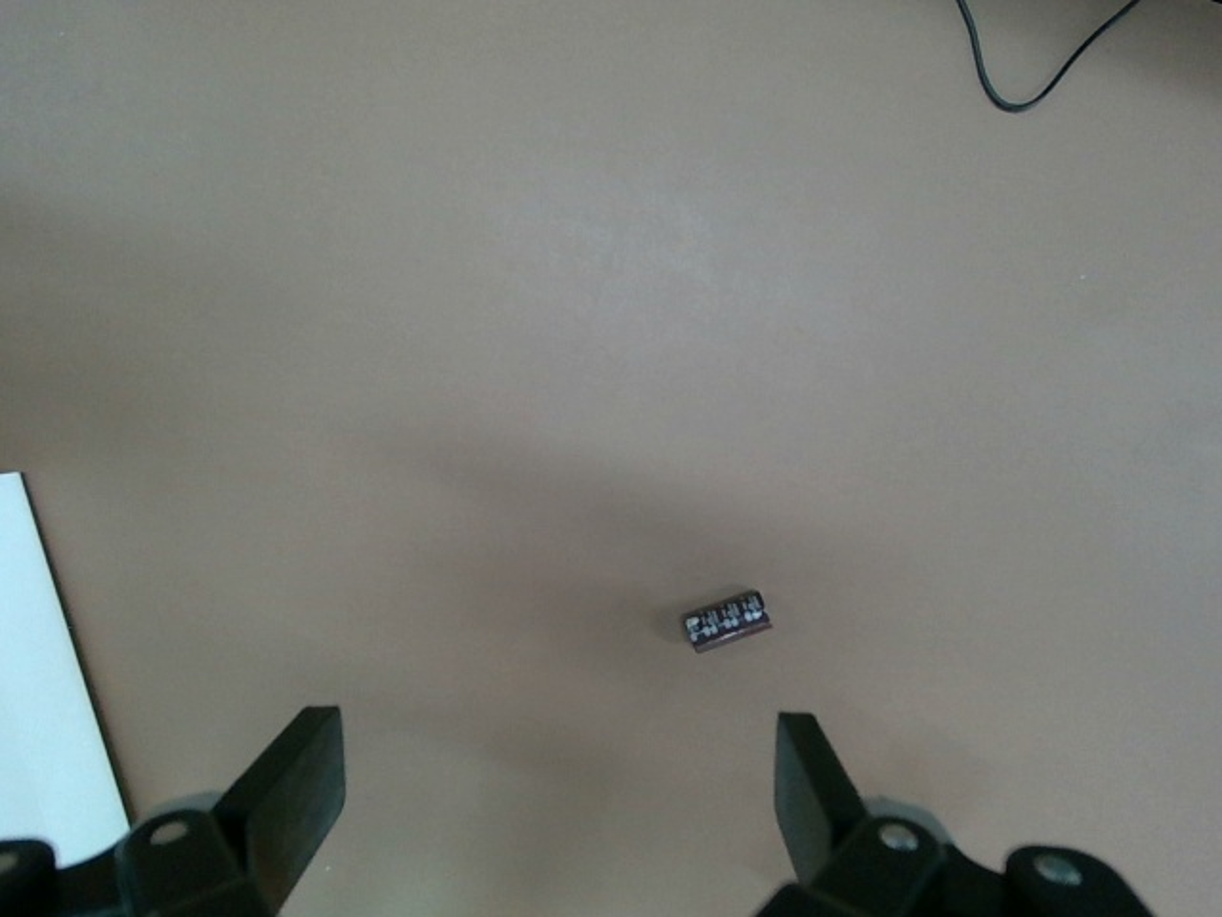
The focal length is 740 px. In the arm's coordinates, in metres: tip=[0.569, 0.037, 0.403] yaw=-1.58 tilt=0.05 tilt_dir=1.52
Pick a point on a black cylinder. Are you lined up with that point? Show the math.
Black cylinder: at (726, 619)
Where the gripper would land: (621, 478)
Gap right in the image: about 0.080 m
Gap up in the image: about -0.106 m
Image right, in the arm's axes = (cos(yaw), sin(yaw)) = (cos(-1.58), sin(-1.58)) = (-0.009, -1.000)
Image up, in the arm's axes = (-sin(yaw), cos(yaw)) = (1.000, -0.009)
Move = gap right * image right + gap up * image up = 0.080 * (-0.009, -1.000) + (-0.106) * (1.000, -0.009) = (-0.107, -0.079) m
Goal = tip + move = (0.569, 0.037) + (-0.107, -0.079) = (0.462, -0.042) m
Distance to move = sqrt((-0.107)^2 + (-0.079)^2) = 0.133 m
Lined up (within 0.02 m)? 0.133 >= 0.02, so no
